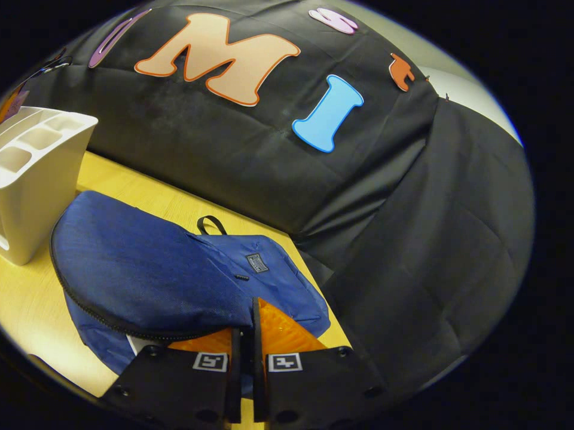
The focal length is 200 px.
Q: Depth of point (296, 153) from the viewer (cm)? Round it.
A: Its depth is about 57 cm.
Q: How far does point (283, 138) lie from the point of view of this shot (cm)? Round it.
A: 53 cm or so.
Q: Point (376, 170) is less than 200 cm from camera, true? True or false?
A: True
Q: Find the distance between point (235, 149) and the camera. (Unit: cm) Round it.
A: I'd estimate 50 cm.
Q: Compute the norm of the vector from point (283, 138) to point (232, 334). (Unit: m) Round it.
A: It comes to 0.55 m.
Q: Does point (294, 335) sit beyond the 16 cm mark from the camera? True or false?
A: False
